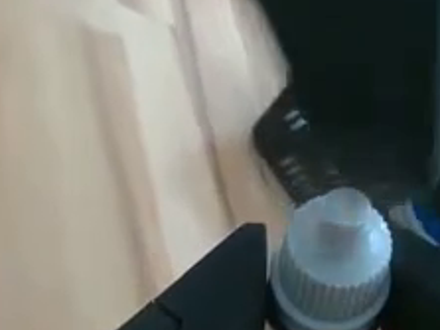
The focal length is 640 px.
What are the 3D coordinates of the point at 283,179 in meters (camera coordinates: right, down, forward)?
(0.041, 0.008, 0.402)

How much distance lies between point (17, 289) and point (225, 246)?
0.18m

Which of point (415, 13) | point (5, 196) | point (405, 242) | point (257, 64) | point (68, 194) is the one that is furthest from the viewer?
point (257, 64)

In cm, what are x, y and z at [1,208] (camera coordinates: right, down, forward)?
(-8.7, 1.7, 26.6)

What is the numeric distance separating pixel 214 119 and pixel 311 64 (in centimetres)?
32.5

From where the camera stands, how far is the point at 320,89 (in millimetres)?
72

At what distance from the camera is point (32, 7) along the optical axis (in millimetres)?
340

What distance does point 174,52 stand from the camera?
406 millimetres

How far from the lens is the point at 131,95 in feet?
1.17

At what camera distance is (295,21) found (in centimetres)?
7.0

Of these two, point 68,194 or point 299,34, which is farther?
point 68,194

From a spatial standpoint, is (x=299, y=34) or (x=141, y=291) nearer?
(x=299, y=34)

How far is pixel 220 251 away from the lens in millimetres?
93

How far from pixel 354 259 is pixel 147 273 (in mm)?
220

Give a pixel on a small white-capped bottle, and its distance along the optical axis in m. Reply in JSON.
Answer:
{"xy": [332, 275], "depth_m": 0.086}

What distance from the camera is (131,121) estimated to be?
1.132 ft

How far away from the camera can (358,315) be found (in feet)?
0.29

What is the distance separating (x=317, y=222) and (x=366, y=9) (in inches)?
1.31
